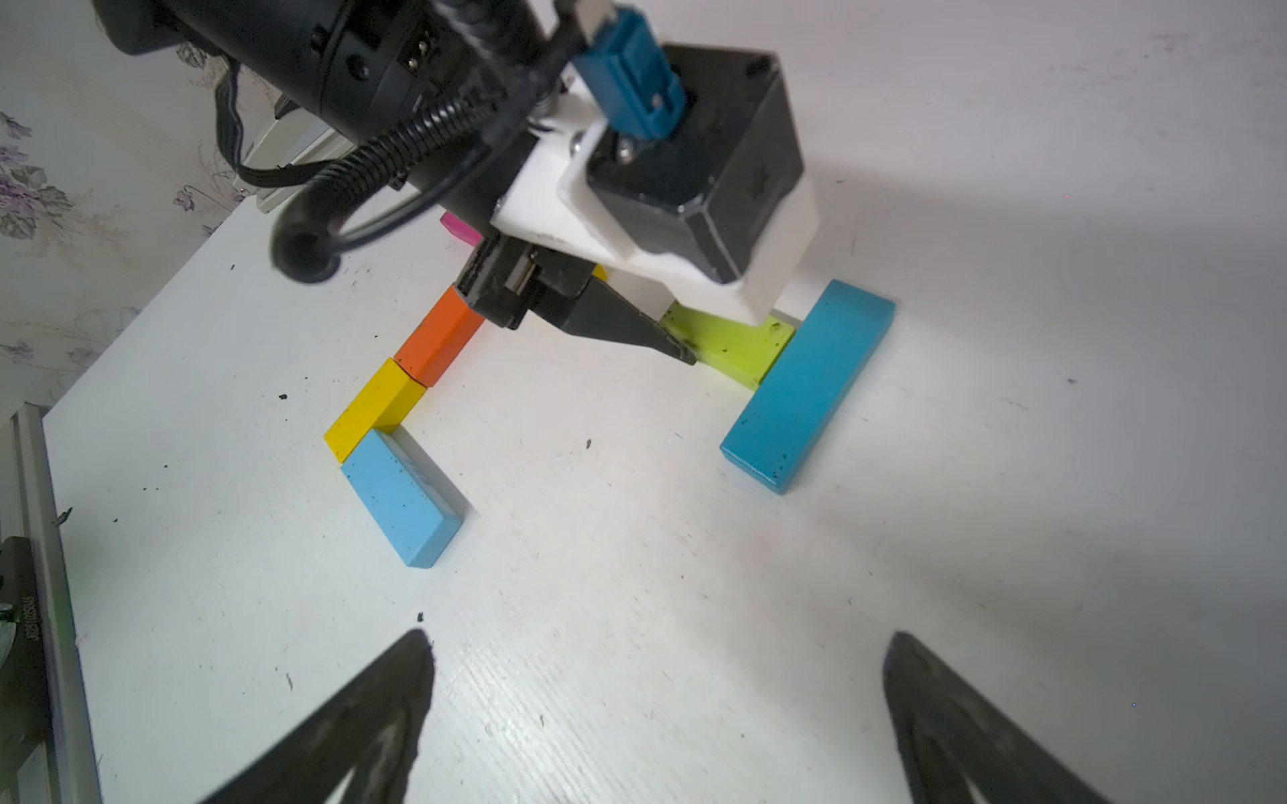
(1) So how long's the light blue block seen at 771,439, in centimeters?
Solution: 9.0 cm
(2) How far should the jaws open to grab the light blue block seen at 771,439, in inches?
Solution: 1.2 in
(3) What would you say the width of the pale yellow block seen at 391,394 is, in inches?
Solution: 1.2 in
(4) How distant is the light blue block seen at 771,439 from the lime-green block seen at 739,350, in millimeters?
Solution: 43 mm
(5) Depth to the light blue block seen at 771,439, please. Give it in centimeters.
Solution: 18.5 cm
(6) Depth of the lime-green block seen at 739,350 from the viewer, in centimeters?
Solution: 20.7 cm
